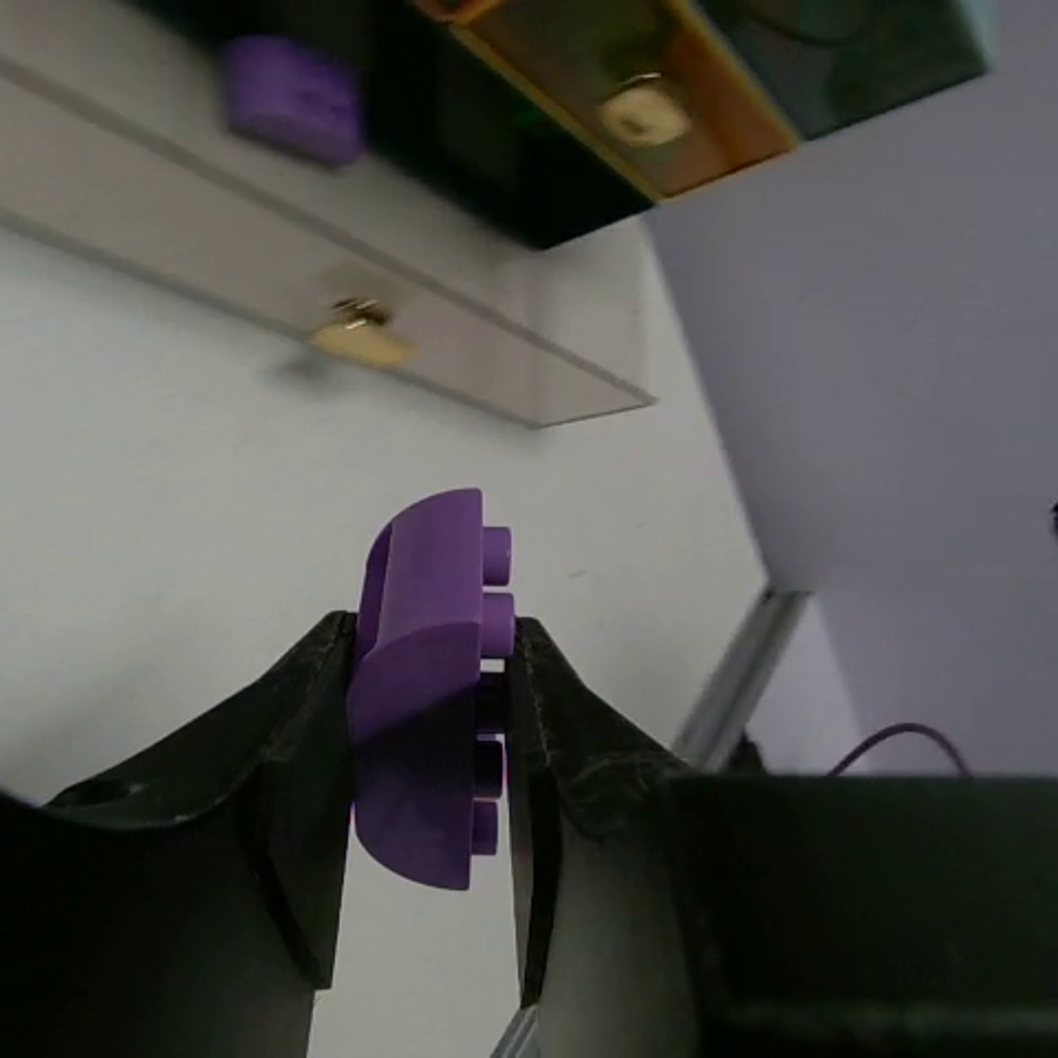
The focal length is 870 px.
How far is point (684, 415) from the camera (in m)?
0.622
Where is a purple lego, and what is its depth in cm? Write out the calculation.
Position in the image: (292, 98)
Opposite edges: (228, 72), (360, 121)
Apparent size = √((360 - 228)² + (121 - 72)²) = 141 px
True size ≈ 5.6 cm
Distance from the camera = focal length · true size / apparent size = 870 · 5.6 / 141 = 34.6 cm
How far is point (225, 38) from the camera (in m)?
0.342
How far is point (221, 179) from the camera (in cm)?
26.1
